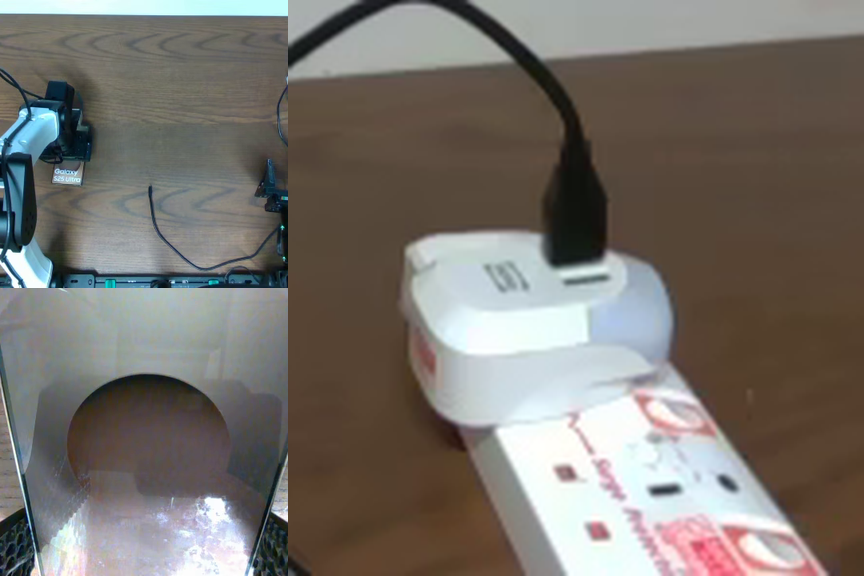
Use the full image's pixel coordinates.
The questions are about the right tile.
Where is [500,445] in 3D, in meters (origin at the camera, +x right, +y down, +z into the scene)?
(-0.022, 0.043, 0.358)

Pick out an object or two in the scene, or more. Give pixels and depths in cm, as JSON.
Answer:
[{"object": "white rounded adapter", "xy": [530, 320], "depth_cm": 35.3}, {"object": "socket", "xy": [655, 554], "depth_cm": 32.5}]

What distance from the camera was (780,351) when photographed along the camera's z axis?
1.494 ft

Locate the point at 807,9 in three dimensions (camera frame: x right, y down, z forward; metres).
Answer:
(0.112, -0.143, 0.703)

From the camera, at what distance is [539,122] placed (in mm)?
596

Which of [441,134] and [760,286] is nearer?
[760,286]

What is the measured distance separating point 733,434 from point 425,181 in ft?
0.611

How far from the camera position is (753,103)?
0.637 metres

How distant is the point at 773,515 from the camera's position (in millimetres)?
347

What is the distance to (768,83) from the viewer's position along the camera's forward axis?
65.7 cm

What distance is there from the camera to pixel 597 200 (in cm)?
37.0

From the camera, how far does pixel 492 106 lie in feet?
1.999

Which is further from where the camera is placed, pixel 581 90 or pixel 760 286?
pixel 581 90

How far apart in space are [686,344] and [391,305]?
0.101m

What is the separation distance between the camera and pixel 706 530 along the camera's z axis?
0.336 metres

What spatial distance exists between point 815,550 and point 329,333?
0.549 feet

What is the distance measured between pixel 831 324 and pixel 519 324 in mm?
157
